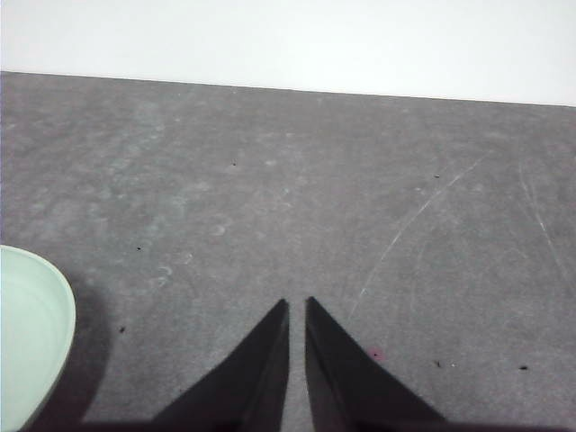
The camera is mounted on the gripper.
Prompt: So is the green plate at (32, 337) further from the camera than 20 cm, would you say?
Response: Yes

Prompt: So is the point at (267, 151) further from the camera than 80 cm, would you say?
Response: No

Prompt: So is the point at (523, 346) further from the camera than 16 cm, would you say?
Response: Yes

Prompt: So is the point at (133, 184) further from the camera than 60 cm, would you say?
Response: No

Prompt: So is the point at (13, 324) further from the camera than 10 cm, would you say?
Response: Yes

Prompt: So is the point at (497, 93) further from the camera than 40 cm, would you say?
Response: Yes

